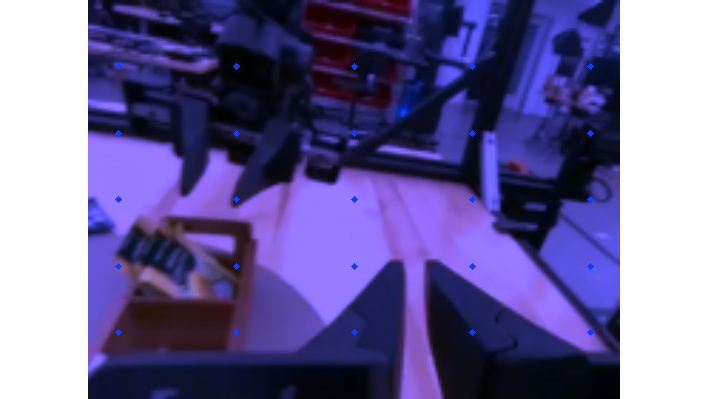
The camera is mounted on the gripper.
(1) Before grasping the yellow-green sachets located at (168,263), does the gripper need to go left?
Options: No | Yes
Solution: Yes
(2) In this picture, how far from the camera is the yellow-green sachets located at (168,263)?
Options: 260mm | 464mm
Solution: 260mm
